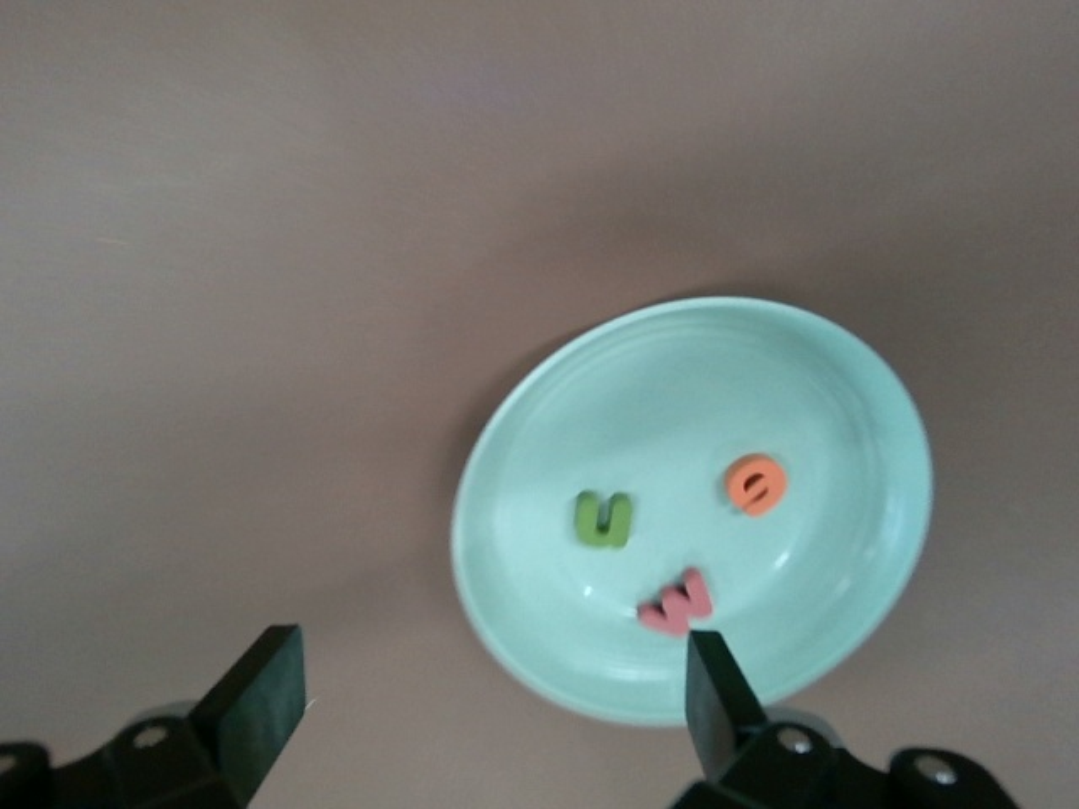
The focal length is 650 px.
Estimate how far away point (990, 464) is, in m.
0.295
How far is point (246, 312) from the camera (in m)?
0.248
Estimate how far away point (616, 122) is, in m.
0.235
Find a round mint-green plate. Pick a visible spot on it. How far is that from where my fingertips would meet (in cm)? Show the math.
Where the fingertips would meet: pixel (500, 644), depth ≈ 16.4 cm
Round mint-green plate: pixel (842, 388), depth ≈ 26.4 cm
Forward = object depth - fingertip depth = 26.4 - 16.4 = 10.0 cm
Right of the fingertips ≈ 13.2 cm
Down from the fingertips ≈ -6.7 cm
Straight-line distance = √(forward² + right² + down²) = √(10.0² + 13.2² + (-6.7)²) = 17.9 cm
